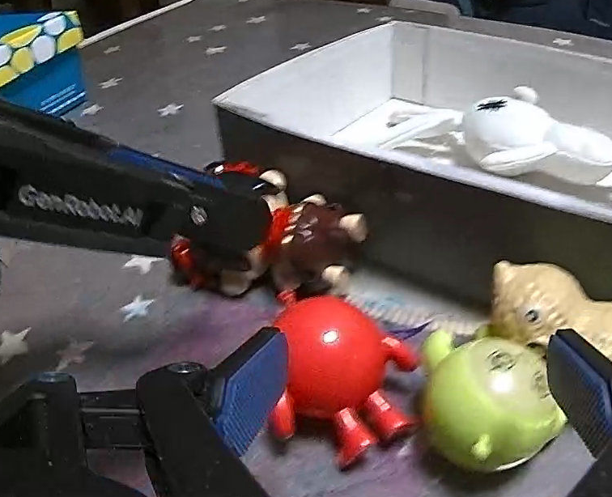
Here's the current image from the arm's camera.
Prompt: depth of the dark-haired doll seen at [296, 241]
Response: 11.0 in

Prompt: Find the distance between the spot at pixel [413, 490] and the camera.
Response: 8.4 in

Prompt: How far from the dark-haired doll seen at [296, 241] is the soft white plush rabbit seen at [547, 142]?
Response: 6.4 in

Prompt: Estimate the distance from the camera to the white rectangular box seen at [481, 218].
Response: 10.0 in

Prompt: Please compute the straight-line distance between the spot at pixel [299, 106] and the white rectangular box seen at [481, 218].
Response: 7.4 in

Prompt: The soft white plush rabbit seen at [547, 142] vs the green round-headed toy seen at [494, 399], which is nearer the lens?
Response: The green round-headed toy

